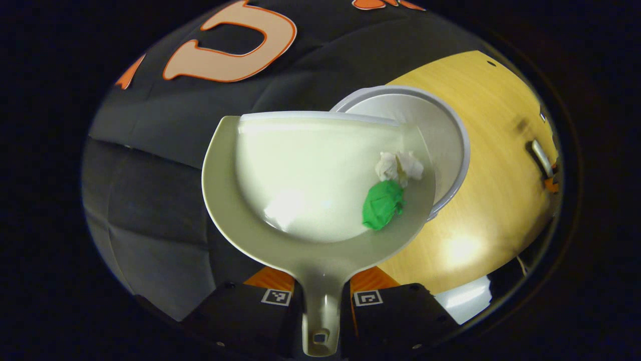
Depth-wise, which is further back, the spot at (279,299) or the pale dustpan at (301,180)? The pale dustpan at (301,180).
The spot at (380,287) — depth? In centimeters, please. 7.1 centimeters.
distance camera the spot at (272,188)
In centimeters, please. 14.1 centimeters.
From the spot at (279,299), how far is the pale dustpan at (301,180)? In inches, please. 4.3 inches.
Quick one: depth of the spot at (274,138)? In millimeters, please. 143 millimeters.
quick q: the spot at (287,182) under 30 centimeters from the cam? Yes.
